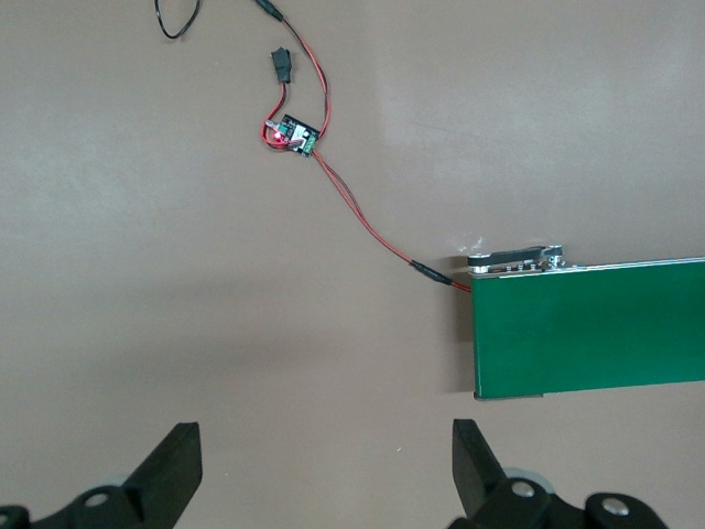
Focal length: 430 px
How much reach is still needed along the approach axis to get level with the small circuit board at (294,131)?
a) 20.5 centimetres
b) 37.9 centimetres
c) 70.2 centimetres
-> b
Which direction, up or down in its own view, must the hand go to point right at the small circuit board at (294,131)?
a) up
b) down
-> a
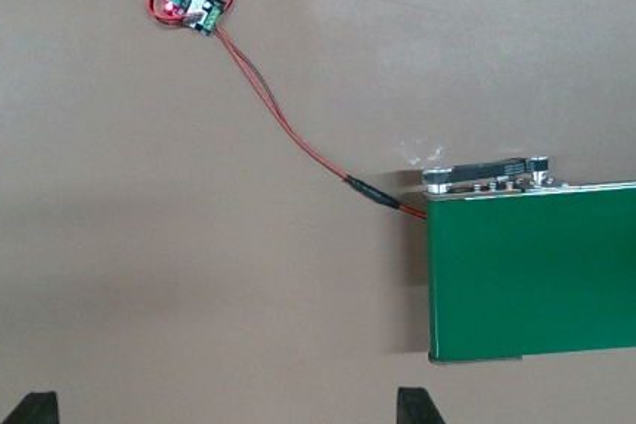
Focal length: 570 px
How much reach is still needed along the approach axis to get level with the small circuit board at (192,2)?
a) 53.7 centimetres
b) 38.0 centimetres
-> b
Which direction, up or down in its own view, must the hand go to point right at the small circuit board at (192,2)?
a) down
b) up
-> b
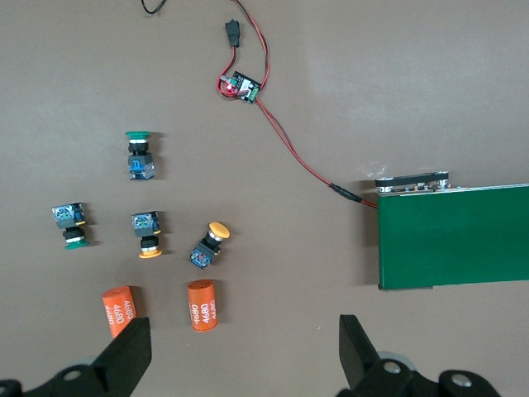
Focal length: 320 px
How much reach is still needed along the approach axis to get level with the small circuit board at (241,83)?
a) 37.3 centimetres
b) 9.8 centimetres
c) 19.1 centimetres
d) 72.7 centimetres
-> a
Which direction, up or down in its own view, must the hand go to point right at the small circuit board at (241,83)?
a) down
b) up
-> b
